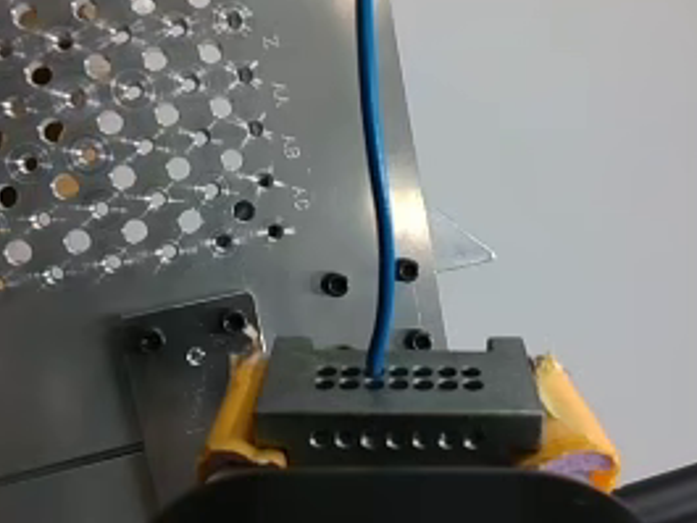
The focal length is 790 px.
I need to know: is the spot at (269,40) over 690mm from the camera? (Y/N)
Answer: N
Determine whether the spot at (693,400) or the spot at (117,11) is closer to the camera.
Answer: That's the spot at (117,11).
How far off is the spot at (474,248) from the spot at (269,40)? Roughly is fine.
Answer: ~122mm
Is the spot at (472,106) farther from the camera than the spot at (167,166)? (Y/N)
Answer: Y
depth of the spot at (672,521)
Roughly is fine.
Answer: Maybe 390mm.
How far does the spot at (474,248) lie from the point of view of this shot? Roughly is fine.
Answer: The camera is 343mm from the spot at (474,248).
